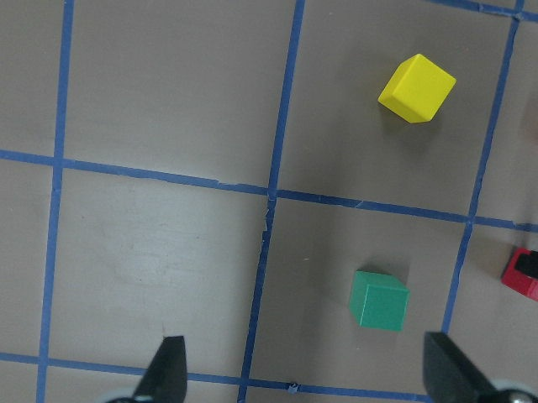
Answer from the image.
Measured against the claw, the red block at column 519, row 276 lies right.
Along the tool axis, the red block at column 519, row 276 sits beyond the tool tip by twenty-nine centimetres.
